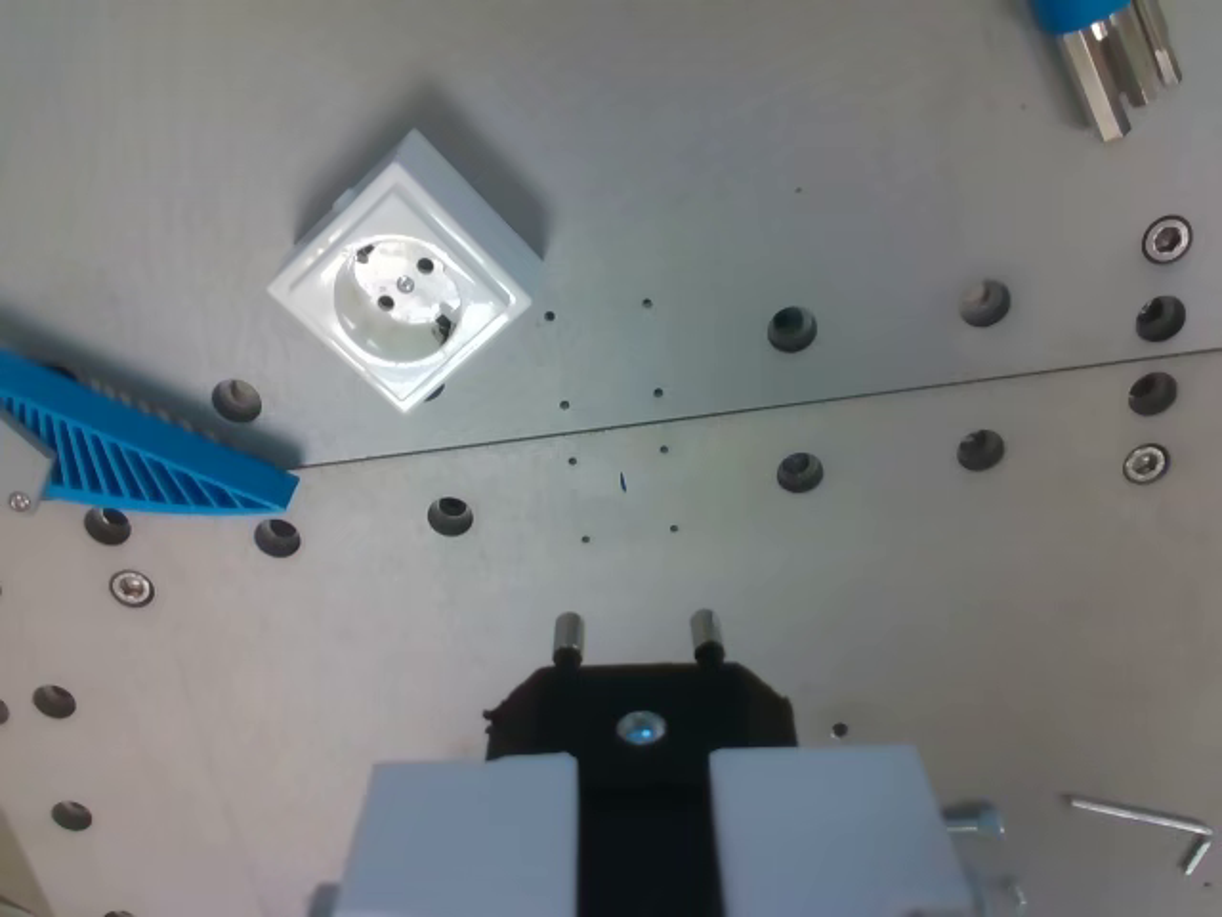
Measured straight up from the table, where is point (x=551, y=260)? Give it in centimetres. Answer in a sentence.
Point (x=551, y=260) is 0.0 cm above the table.
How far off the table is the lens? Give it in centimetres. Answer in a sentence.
The camera is 40.6 cm above the table.
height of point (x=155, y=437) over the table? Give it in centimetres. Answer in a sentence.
Measured up from the table, point (x=155, y=437) is at 2.2 cm.
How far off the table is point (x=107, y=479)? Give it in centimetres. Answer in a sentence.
Measured up from the table, point (x=107, y=479) is at 2.9 cm.
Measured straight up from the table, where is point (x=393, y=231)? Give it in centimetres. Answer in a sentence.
Relative to the table, the height of point (x=393, y=231) is 4.9 cm.
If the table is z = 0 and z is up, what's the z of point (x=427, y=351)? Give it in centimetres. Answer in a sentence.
Measured up from the table, point (x=427, y=351) is at 4.6 cm.
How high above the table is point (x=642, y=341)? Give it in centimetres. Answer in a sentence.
Point (x=642, y=341) is 0.0 cm above the table.
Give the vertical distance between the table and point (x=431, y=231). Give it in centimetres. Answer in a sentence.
Relative to the table, the height of point (x=431, y=231) is 4.9 cm.
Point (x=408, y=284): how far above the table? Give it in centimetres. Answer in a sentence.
Point (x=408, y=284) is 3.3 cm above the table.
